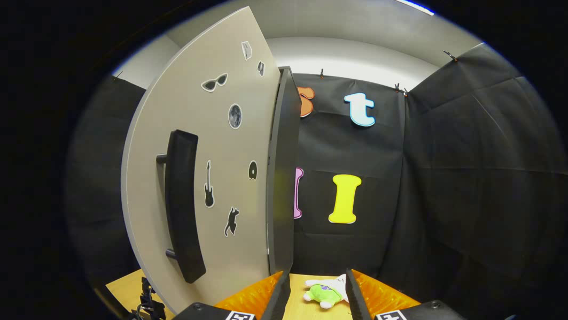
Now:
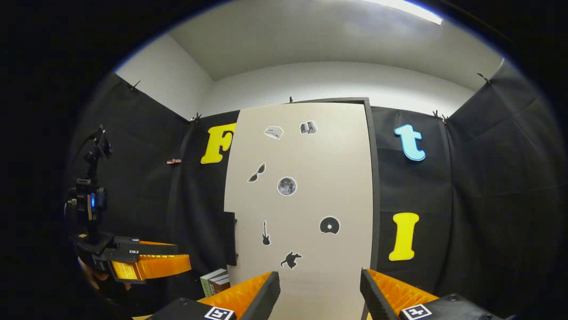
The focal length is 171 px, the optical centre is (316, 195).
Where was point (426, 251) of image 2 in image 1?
[369, 217]
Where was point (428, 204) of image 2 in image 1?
[374, 170]
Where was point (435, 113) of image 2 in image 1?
[397, 85]
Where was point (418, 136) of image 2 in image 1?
[370, 104]
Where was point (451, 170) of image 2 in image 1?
[404, 140]
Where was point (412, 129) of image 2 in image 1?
[364, 97]
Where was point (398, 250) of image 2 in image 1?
[338, 212]
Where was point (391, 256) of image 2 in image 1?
[331, 218]
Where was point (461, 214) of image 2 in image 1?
[410, 184]
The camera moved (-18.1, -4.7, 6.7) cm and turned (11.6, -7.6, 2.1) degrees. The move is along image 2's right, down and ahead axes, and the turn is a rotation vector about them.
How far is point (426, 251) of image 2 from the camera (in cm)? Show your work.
Match in image 1: (369, 217)
Lens distortion: too large to triangulate
Depth ≈ 74.9 cm
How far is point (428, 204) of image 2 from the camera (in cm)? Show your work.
Match in image 1: (374, 170)
Lens distortion: too large to triangulate
Depth ≈ 77.0 cm
